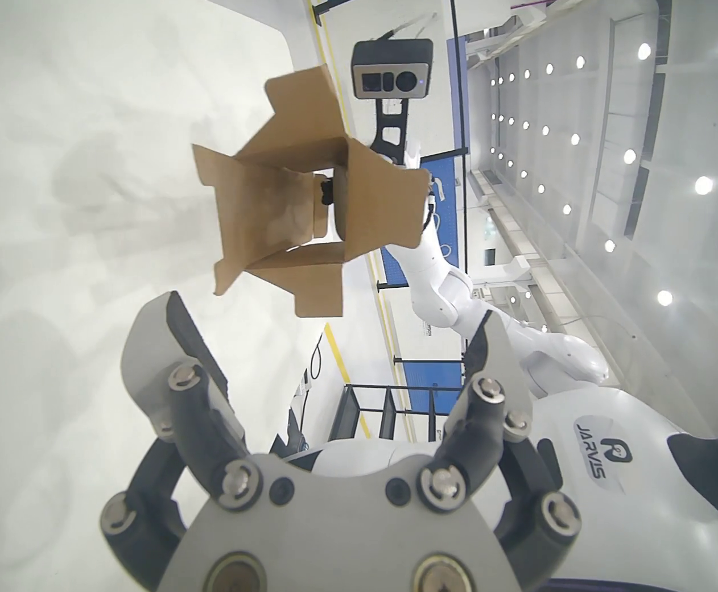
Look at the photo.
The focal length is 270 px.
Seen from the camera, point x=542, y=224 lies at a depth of 5668 millimetres.
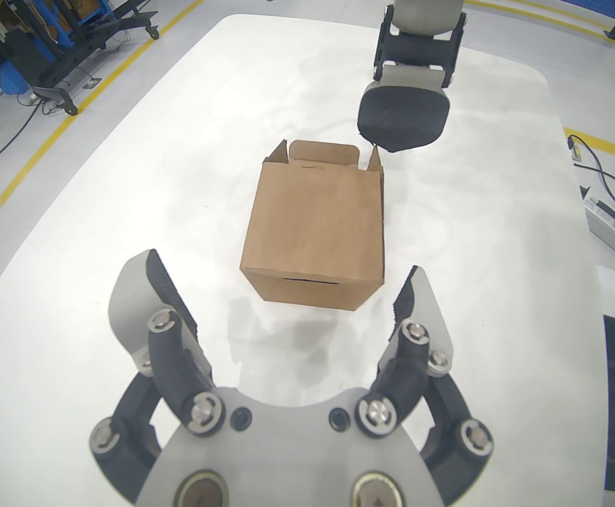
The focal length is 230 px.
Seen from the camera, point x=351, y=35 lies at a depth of 372 millimetres.
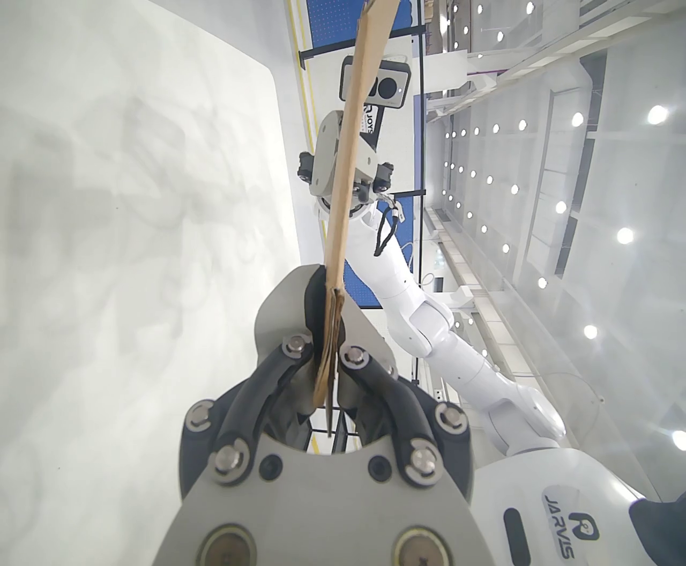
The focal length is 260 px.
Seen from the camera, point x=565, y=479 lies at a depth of 313 millimetres.
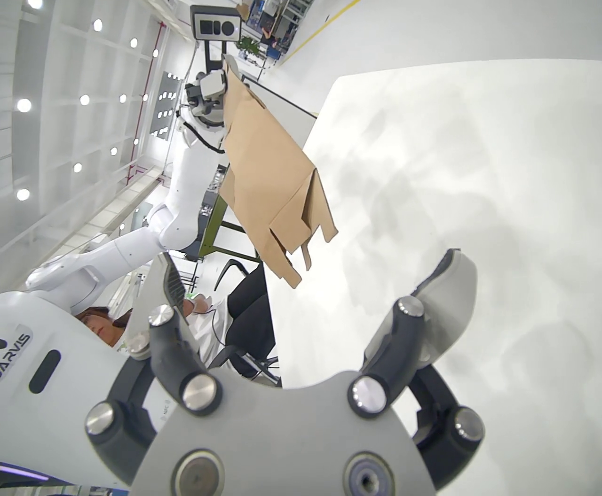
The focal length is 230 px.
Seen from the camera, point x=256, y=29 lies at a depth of 4602 millimetres.
